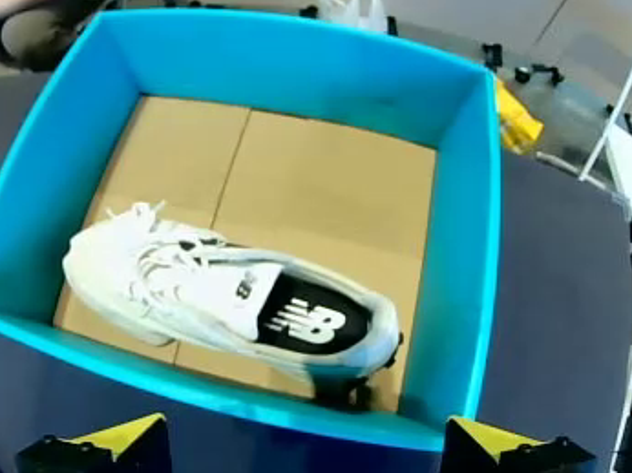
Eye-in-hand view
Measured across, the shoe at (165, 280) comes to 3 inches.
The Euclidean distance from the black foam insole at (307, 318) to the white tongue at (231, 291) measures 3 inches.
In the real scene, the box at (380, 84) and the shoe at (165, 280) are separated by 10 inches, point to point.
Of the white tongue and the black foam insole, the more remote from the camera is the black foam insole.
